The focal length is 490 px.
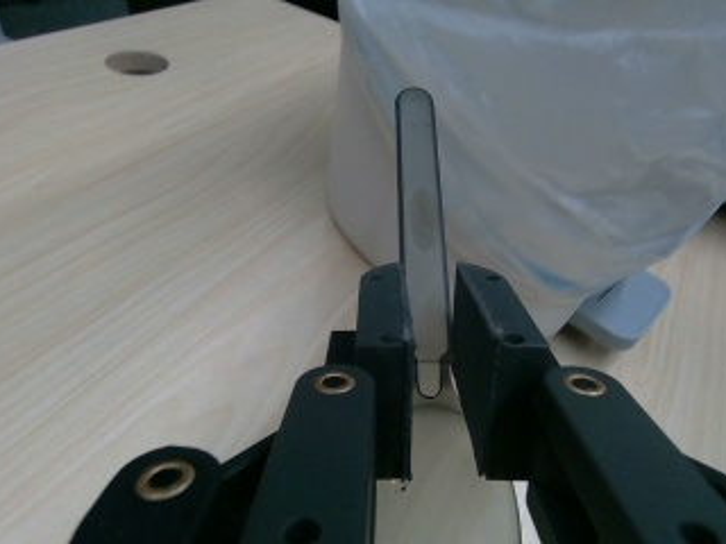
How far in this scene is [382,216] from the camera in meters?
0.265

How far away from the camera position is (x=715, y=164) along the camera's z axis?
14.5 centimetres

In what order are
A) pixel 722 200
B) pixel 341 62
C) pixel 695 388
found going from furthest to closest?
1. pixel 695 388
2. pixel 341 62
3. pixel 722 200

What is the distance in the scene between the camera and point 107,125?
1.152ft

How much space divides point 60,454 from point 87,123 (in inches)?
9.70

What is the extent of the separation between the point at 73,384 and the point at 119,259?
0.076 meters

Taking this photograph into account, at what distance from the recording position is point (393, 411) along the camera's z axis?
0.078 m

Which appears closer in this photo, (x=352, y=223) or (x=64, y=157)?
(x=352, y=223)

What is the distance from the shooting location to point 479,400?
0.083 meters

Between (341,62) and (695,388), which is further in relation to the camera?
(695,388)

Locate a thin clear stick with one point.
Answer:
[420,227]

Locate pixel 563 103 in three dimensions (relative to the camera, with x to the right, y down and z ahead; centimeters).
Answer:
(6.5, -5.5, 15.7)

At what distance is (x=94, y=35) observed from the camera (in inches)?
17.69

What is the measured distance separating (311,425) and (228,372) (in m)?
0.176

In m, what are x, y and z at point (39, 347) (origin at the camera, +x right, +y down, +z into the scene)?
(-0.142, 0.033, 0.222)

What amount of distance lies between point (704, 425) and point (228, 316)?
0.835 ft

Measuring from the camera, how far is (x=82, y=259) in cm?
26.2

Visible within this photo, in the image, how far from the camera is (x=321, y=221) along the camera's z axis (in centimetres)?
31.5
